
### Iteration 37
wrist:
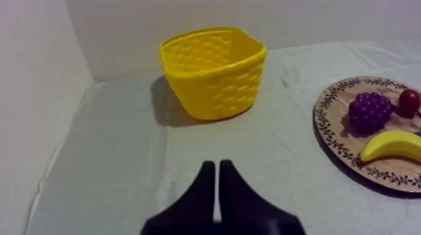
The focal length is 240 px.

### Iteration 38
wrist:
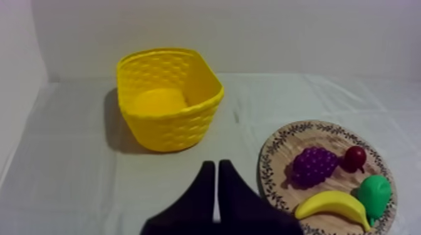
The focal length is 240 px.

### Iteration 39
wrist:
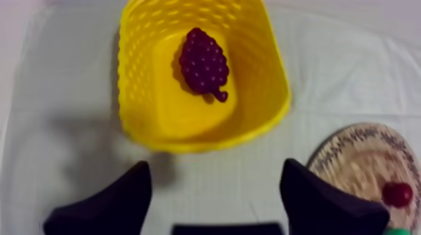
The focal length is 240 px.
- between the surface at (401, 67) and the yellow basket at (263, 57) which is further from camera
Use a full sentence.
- In this photo, of the surface at (401, 67) and the yellow basket at (263, 57), the more distant one is the surface at (401, 67).
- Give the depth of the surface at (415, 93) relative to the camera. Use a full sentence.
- The distance from the camera to the surface at (415, 93) is 41.9 cm.
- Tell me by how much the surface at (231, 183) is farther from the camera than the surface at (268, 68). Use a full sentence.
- Relative to the surface at (268, 68), the surface at (231, 183) is further back by 4.7 cm.
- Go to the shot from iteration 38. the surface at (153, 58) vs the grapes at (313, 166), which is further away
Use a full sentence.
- Out of the surface at (153, 58) and the grapes at (313, 166), the one further from the camera is the surface at (153, 58).
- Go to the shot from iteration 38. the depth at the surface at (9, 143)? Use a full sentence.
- The depth of the surface at (9, 143) is 39.9 cm.
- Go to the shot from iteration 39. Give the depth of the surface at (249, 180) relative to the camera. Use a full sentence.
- The camera sees the surface at (249, 180) at a depth of 35.2 cm.
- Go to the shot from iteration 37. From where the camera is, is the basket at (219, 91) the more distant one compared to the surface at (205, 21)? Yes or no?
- No
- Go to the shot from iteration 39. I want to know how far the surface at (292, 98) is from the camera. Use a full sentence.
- The surface at (292, 98) is at a depth of 38.9 cm.
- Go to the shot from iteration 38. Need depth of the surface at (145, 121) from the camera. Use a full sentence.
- The scene depth at the surface at (145, 121) is 38.1 cm.
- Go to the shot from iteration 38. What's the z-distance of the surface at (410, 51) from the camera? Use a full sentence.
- From the lens, the surface at (410, 51) is about 75.1 cm away.
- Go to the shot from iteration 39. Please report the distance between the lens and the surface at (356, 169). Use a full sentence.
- The camera's distance to the surface at (356, 169) comes out to 36.5 cm.
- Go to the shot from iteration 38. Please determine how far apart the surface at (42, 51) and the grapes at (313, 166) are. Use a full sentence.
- The grapes at (313, 166) lie at a distance from the surface at (42, 51) of about 73.1 cm.
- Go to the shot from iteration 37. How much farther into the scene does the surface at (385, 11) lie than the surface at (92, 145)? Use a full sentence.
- The depth of the surface at (385, 11) minus the depth of the surface at (92, 145) comes out to 15.1 cm.
